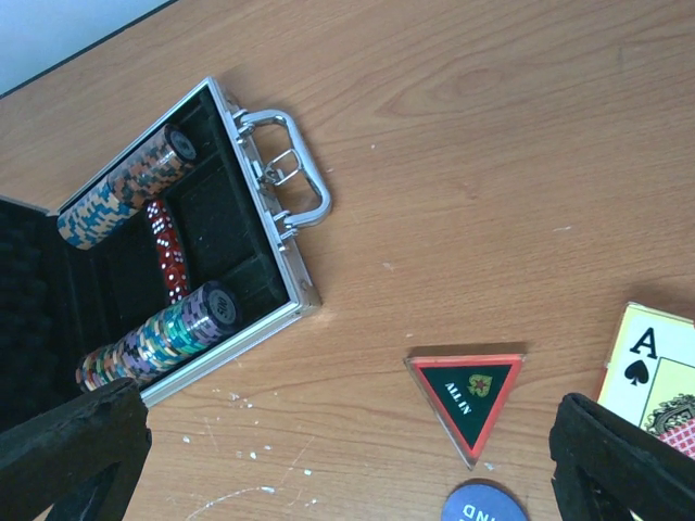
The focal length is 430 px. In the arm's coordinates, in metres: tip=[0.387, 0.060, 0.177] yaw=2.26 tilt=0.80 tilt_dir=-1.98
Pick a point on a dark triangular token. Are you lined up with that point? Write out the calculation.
Dark triangular token: at (467, 388)
Where the gripper would land if lowered straight down: (479, 370)
Gap right in the picture ≈ -0.007 m
Gap up in the picture ≈ -0.010 m
Picture right, in the arm's axes = (cos(yaw), sin(yaw)) = (cos(2.26), sin(2.26)) = (-0.636, 0.772)
Picture up, in the arm's axes = (-sin(yaw), cos(yaw)) = (-0.772, -0.636)
Move = gap right · picture right + gap up · picture up = -0.007 · (-0.636, 0.772) + (-0.010) · (-0.772, -0.636) = (0.012, 0.001) m
New position = tip + move = (0.387, 0.060) + (0.012, 0.001) = (0.399, 0.061) m
Length of the move = √(0.012² + 0.001²) = 0.012 m
Lined up (within 0.02 m)? 0.012 < 0.02, so yes
